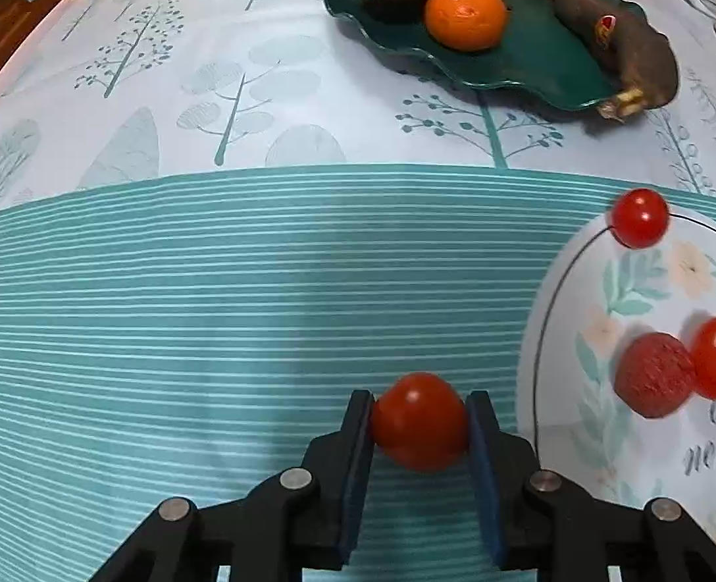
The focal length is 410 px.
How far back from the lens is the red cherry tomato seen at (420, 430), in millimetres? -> I'd say 102 mm.
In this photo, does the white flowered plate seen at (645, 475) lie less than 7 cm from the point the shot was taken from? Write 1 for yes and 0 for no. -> 0
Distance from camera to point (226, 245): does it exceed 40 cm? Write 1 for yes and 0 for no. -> 0
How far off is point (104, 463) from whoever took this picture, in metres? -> Looks like 0.126 m.
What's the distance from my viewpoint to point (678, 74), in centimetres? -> Maybe 13.9 cm.
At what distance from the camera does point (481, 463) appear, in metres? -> Around 0.081 m.
